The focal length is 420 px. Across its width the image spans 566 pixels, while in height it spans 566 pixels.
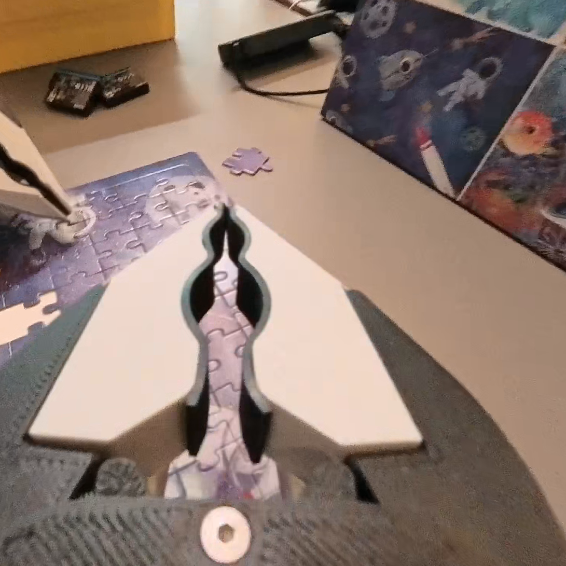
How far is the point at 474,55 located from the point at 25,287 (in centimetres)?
33.3

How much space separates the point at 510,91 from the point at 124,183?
0.914 feet

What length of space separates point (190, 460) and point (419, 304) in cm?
15.8

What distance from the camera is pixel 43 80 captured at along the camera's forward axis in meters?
0.415

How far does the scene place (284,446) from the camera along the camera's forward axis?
7.5 cm

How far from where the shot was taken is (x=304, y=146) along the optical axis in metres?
0.363

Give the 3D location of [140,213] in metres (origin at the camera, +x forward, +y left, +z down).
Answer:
(0.300, 0.108, -0.054)

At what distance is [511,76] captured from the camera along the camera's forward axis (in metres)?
0.275

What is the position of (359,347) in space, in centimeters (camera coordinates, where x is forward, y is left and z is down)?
(8.4, -1.4, 1.2)

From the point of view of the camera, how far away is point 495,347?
25.4 centimetres

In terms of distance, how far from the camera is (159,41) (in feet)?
1.583

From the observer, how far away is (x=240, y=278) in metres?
0.106

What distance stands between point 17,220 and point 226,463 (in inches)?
9.08

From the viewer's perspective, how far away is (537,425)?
0.229 m

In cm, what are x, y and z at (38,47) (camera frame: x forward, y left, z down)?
(41.5, 27.6, -26.7)

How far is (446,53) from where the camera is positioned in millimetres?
296
